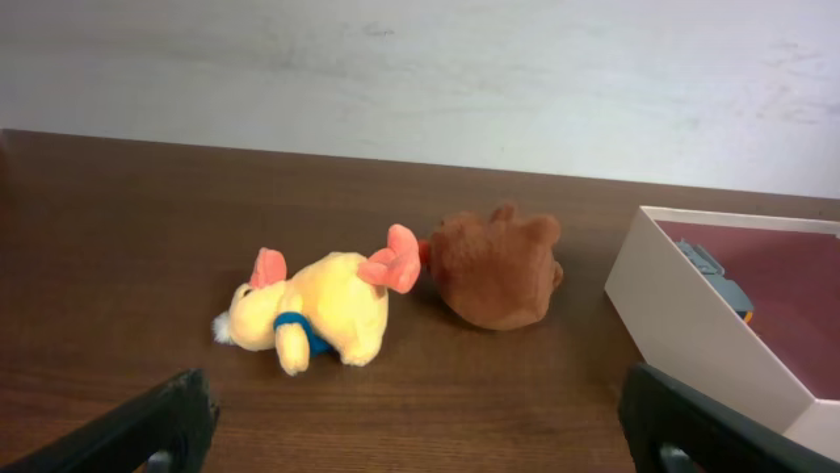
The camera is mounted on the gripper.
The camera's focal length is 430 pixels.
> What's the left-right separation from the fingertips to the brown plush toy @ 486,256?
Probably 0.05 m to the right.
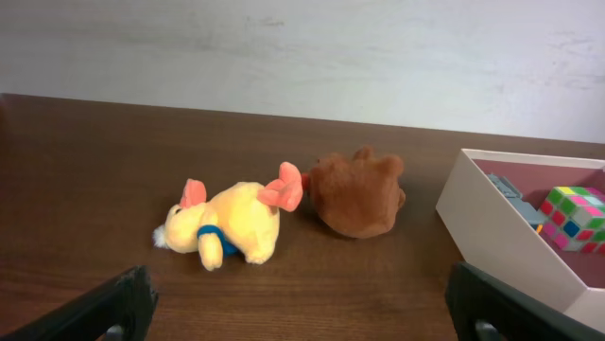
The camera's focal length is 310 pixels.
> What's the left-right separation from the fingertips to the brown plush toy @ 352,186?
Probably 0.05 m to the right.
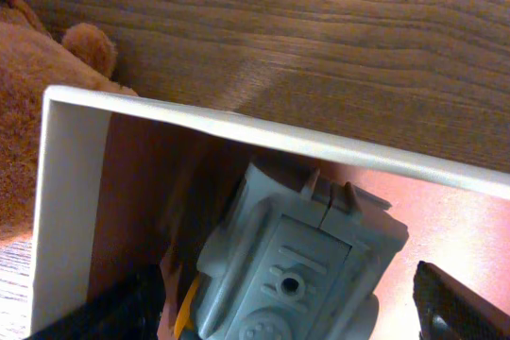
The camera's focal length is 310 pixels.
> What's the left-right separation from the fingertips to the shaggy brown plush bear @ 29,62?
Probably 0.08 m to the left.
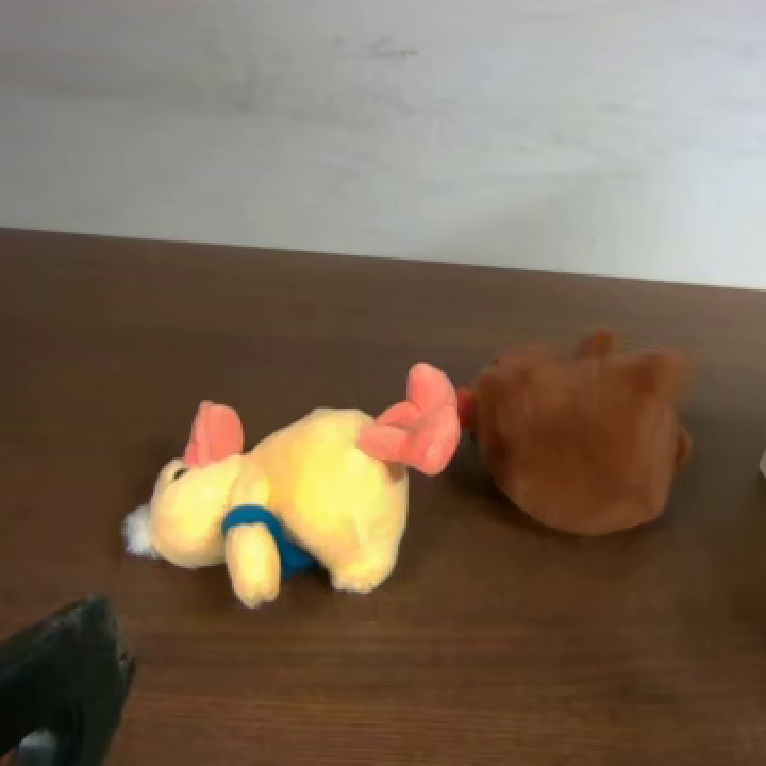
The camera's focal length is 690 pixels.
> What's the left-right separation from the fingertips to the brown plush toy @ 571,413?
Probably 0.05 m to the right.
